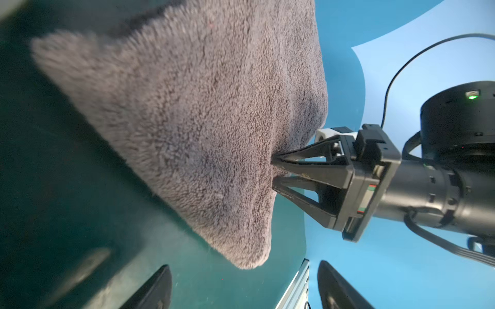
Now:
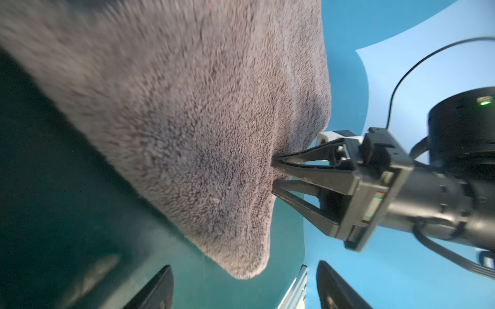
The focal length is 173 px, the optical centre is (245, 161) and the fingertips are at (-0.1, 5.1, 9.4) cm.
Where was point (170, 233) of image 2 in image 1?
[179, 228]
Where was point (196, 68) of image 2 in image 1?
[200, 80]
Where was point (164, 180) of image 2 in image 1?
[175, 179]
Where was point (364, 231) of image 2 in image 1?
[359, 222]
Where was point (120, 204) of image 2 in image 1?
[137, 200]
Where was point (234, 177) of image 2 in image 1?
[236, 175]
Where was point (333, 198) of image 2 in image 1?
[331, 192]
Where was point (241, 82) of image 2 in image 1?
[240, 88]
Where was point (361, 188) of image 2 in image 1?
[354, 181]
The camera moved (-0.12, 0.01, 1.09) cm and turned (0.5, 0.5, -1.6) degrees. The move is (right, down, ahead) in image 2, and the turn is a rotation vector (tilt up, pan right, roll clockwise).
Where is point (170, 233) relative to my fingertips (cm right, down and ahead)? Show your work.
Same point in image 1: (179, 228)
Lens distortion: small
Corrected for the turn = (179, 228) rotated by (-0.5, -0.5, 1.6) degrees = (175, 228)
Disparity in x = 175 − 170 = 5 px, too small to triangulate
Estimated depth ≈ 11.5 cm
Right of the camera ≈ -4.9 cm
Down from the camera ≈ 4.5 cm
Offset = (right, down, depth) − fingertips = (-4.9, 4.5, 11.5) − (-0.1, 5.1, 9.4) = (-4.8, -0.6, 2.1) cm
Is that point where the fingertips would close? no
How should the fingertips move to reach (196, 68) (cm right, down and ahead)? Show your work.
Same point in image 1: (200, 80)
Lens distortion: small, but non-square pixels can throw off triangulation
Estimated depth ≈ 8.4 cm
Right of the camera ≈ -2.4 cm
Down from the camera ≈ -4.2 cm
Offset = (right, down, depth) − fingertips = (-2.4, -4.2, 8.4) − (-0.1, 5.1, 9.4) = (-2.3, -9.3, -1.0) cm
Is that point where the fingertips would close? no
